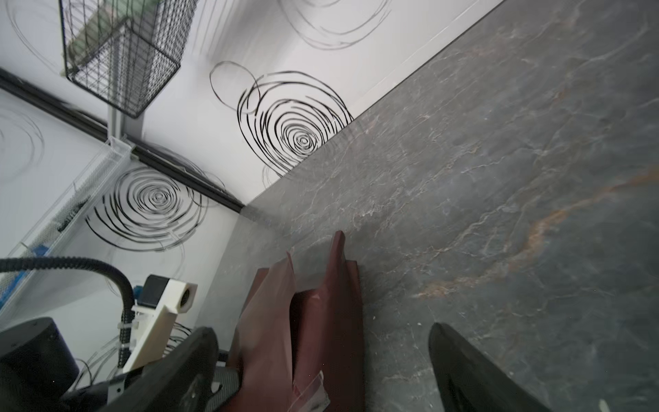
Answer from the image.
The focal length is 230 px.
How far into the scene is point [281, 171], counting from the camera (centimeters)? Leave out the unit.
71.4
Which of these two is further from the camera: point [349, 257], point [482, 339]?
point [349, 257]
What's the depth of point [52, 390] in this frame (centimeters)? Leave out the unit.
19.9
